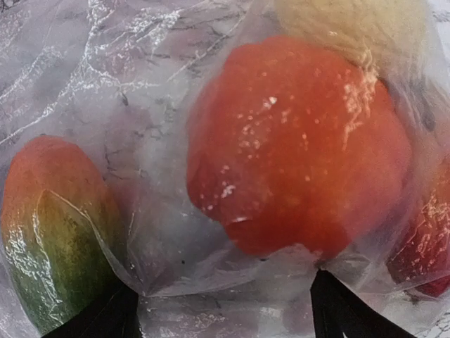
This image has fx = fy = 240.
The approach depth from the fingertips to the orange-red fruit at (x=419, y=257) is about 0.006 metres.
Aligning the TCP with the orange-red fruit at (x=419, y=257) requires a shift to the right.
